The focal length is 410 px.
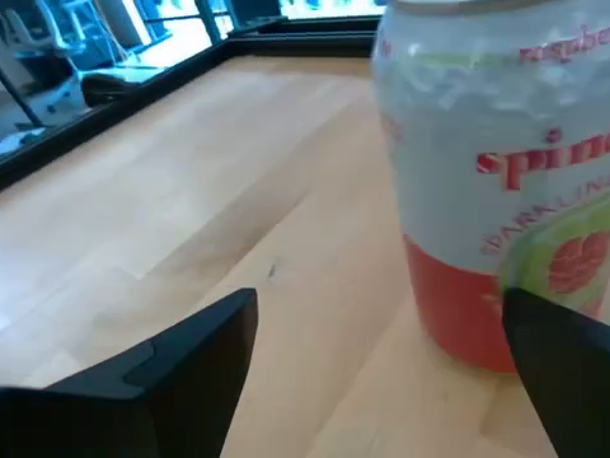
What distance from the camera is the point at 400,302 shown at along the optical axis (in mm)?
176

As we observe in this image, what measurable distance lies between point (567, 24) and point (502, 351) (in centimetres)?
9.8

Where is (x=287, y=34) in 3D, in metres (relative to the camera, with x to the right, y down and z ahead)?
(-0.019, -0.227, 0.487)

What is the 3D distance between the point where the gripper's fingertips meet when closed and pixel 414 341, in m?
0.062

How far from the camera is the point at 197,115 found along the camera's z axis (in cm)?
41.3

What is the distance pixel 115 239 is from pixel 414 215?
0.737 ft

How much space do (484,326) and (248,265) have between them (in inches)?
5.19

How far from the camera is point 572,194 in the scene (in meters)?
0.087

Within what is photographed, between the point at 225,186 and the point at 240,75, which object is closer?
the point at 225,186

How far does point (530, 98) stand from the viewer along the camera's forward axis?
0.075 meters

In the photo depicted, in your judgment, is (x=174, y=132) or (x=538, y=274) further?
(x=174, y=132)

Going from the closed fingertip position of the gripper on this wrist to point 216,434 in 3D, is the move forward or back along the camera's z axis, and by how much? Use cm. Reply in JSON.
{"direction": "back", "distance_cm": 2.5}

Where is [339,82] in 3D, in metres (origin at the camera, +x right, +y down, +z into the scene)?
(0.033, -0.137, 0.385)

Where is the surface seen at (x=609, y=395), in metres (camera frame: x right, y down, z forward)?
(0.052, 0.028, 0.065)

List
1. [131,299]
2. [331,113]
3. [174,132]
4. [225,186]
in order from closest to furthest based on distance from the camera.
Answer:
1. [131,299]
2. [225,186]
3. [331,113]
4. [174,132]

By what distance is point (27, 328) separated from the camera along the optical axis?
0.232m

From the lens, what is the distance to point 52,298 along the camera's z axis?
24.6 cm

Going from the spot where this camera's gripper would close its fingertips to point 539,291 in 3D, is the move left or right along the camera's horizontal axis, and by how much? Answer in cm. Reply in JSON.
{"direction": "right", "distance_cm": 4.5}

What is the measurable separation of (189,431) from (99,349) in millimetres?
156

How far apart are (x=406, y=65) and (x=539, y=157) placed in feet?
0.111

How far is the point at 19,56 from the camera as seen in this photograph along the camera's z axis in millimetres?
3437

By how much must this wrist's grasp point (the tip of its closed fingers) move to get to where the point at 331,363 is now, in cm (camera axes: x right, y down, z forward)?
(-0.9, 3.3, 5.5)

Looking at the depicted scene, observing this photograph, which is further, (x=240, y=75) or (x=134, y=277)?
(x=240, y=75)

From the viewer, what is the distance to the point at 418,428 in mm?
135

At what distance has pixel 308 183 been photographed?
267 millimetres

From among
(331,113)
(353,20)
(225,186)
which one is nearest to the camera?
(225,186)

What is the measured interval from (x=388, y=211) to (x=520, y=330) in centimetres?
13.5
